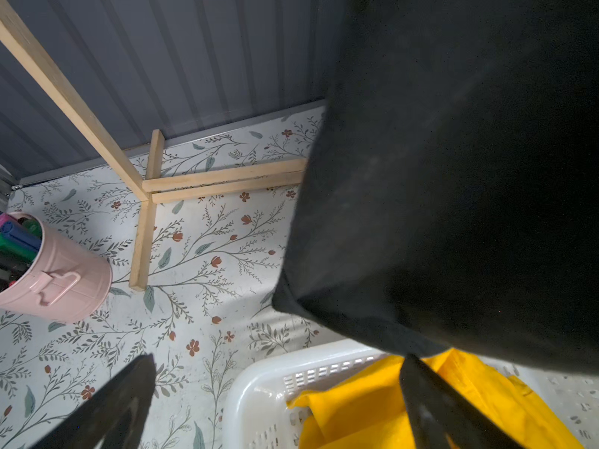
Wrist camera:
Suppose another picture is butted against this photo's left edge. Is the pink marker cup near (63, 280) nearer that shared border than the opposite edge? yes
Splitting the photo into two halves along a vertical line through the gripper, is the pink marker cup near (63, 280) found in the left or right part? left
